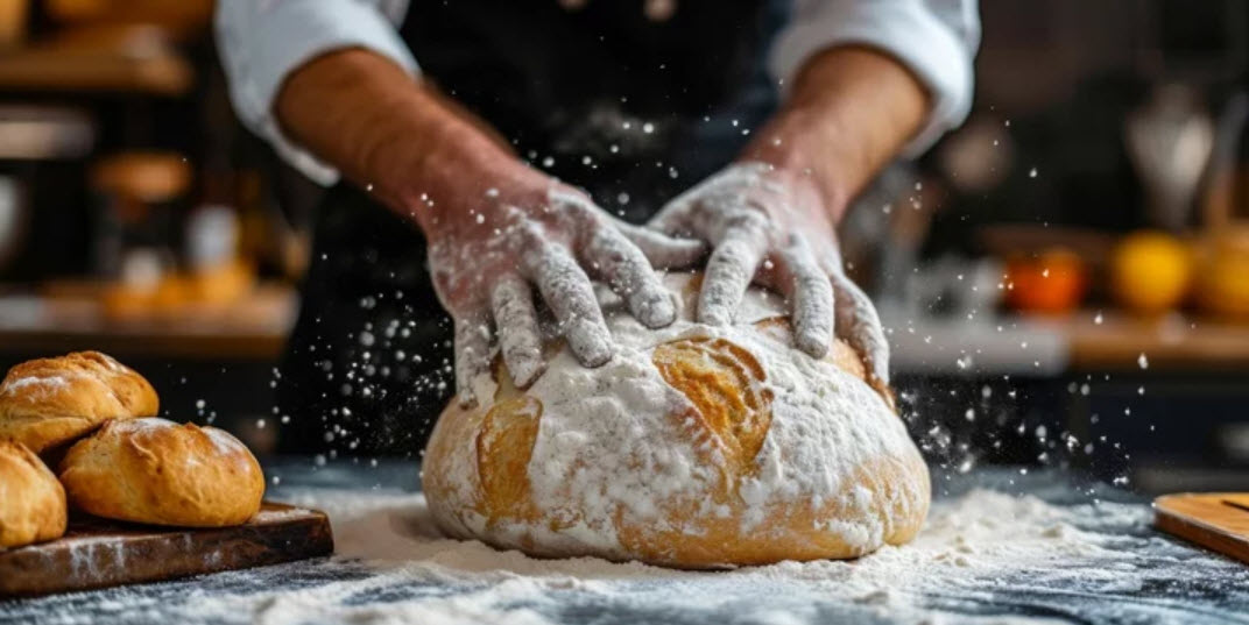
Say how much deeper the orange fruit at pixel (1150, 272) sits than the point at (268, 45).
about 0.77 m
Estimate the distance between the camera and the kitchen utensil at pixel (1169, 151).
about 2.28 m
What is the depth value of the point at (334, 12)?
about 1.39 m
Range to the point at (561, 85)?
about 1.46 m
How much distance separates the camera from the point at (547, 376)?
about 1.21 m
